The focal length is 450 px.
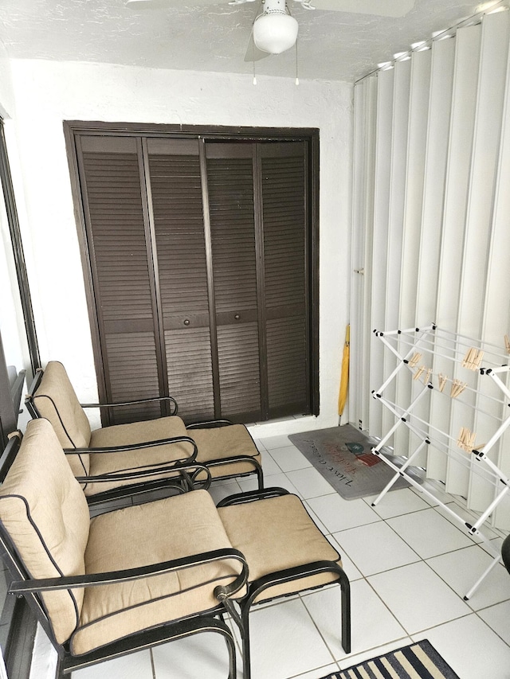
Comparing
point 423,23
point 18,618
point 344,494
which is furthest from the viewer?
point 344,494

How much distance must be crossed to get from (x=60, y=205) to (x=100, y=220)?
25cm

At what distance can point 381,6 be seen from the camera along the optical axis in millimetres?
1592

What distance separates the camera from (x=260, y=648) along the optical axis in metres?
1.89

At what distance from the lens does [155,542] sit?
180 cm

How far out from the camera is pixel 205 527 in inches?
73.2

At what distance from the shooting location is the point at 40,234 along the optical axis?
2.86 meters

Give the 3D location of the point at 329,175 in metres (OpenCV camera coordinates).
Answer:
(0.56, -1.23, 3.40)

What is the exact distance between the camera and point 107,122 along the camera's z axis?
2.84 metres

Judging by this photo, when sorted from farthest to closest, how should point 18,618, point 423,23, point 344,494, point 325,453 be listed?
point 325,453, point 344,494, point 423,23, point 18,618

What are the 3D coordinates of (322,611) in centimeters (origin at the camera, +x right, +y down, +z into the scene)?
(30, 123, 204)

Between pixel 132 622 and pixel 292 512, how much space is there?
831 mm

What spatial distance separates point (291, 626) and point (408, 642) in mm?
489

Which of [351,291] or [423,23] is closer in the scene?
[423,23]

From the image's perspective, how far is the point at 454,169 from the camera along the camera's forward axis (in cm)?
249

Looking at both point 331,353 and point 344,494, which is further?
point 331,353

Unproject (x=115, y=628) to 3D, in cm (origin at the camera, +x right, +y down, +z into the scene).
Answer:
(-46, 96, 150)

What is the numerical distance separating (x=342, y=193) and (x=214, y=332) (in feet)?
4.74

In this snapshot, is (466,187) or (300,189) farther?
(300,189)

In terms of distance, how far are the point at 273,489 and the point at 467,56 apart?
2437mm

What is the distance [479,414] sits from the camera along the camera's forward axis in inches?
98.0

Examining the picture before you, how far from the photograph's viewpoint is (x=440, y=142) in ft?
8.50

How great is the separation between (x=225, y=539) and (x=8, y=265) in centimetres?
191
